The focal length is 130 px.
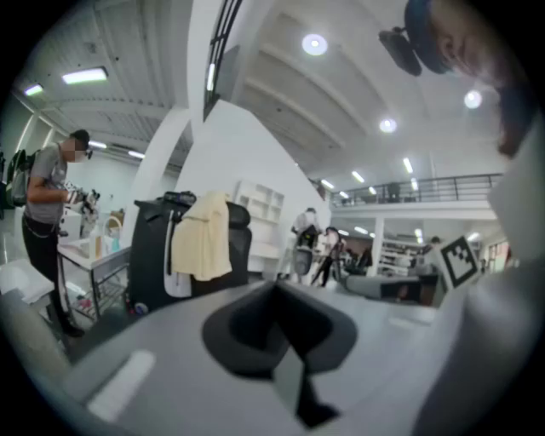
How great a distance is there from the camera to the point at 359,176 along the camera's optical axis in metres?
5.086

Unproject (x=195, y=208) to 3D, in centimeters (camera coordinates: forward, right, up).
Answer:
(61.4, -40.5, 4.9)

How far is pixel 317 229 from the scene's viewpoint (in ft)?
6.609

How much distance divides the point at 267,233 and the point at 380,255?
394.2 centimetres

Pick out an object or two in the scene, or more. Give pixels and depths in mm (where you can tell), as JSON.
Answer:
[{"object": "black office chair", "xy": [152, 255]}, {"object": "person", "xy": [47, 221]}, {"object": "pale yellow garment", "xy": [202, 234], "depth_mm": 582}]

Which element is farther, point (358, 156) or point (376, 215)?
point (358, 156)

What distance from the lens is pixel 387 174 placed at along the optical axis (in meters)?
4.171

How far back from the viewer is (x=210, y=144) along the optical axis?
222.2 centimetres

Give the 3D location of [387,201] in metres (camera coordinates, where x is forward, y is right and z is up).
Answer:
(3.728, 4.183, 0.588)

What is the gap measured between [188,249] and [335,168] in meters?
6.975

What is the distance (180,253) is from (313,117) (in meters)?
6.227

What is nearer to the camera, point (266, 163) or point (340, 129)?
point (266, 163)

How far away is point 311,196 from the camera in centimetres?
332.6

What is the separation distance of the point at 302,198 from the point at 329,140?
14.066 ft

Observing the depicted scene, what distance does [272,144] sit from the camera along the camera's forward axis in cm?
282.4

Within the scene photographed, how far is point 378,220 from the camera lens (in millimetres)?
3759

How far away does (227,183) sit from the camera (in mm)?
2387

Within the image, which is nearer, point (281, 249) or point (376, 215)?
point (281, 249)
